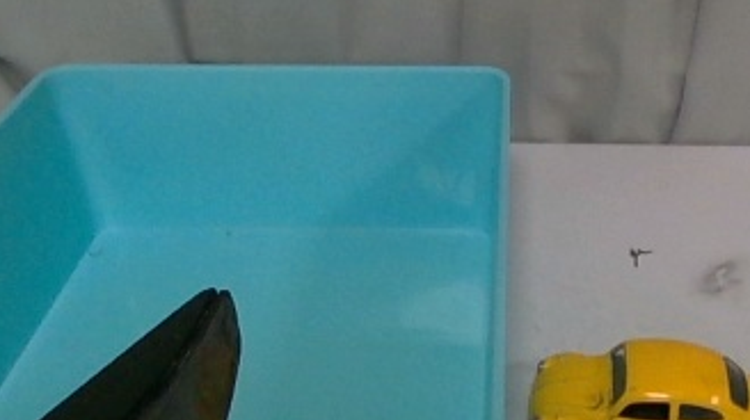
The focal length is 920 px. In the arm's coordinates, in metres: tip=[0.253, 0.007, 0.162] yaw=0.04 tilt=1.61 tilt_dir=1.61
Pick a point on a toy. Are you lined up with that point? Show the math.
Toy: at (650, 407)
Where the gripper would land if lowered straight down: below the image
Error right in the image ≈ 0.055 m
Error up in the image ≈ 0.187 m
Image right, in the arm's axes = (cos(yaw), sin(yaw)) = (cos(0.04), sin(0.04)) = (0.999, 0.040)
Image up, in the arm's axes = (-sin(yaw), cos(yaw)) = (-0.040, 0.999)
Move = error right × image right + error up × image up = 0.055 × (0.999, 0.040) + 0.187 × (-0.040, 0.999) = (0.047, 0.189) m
New position = tip + move = (0.253, 0.007) + (0.047, 0.189) = (0.300, 0.196) m
Length of the move = √(0.047² + 0.189²) = 0.195 m
Lined up (within 0.02 m)? 0.195 ≥ 0.02, so no
